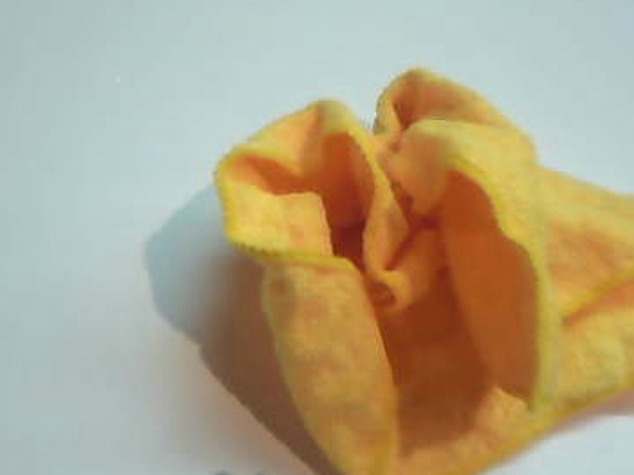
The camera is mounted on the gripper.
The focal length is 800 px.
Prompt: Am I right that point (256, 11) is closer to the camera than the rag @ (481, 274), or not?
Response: No.

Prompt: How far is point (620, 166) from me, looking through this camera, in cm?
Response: 39.2 cm.

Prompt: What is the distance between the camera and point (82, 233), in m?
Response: 0.303 m.

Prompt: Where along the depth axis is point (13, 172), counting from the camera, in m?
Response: 0.313 m.

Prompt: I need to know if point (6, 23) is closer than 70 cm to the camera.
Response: Yes.

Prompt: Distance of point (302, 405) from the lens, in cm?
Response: 25.7 cm.

